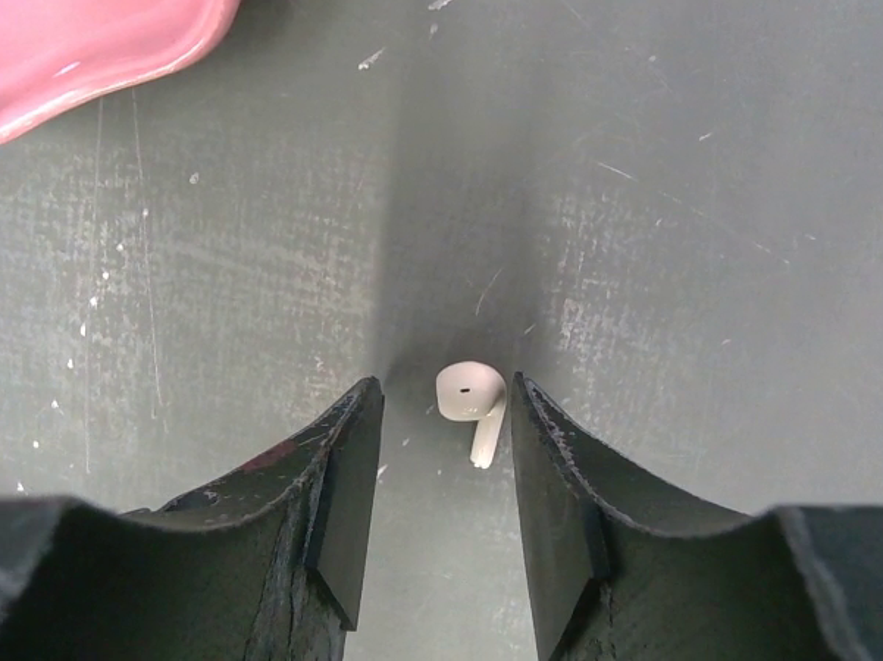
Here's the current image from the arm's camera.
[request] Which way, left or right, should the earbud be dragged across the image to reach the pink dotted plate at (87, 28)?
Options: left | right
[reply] left
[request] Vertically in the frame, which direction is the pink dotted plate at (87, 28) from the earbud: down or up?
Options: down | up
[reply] up
